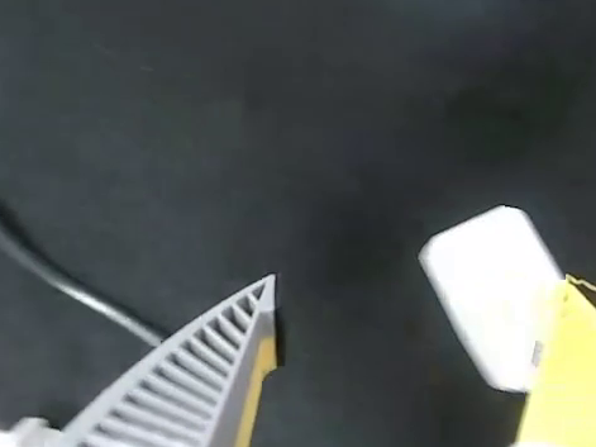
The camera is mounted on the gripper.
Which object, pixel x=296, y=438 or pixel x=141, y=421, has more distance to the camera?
Pixel x=296, y=438.
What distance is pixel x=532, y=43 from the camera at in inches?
Around 7.6 inches.
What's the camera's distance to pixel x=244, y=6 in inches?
Around 8.0 inches.
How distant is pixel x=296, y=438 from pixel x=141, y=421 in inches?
Around 4.0 inches.
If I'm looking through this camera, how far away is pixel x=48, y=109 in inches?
Around 7.9 inches.
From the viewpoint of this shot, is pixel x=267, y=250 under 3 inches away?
No.
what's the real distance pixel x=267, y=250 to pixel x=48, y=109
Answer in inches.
Around 3.6 inches.
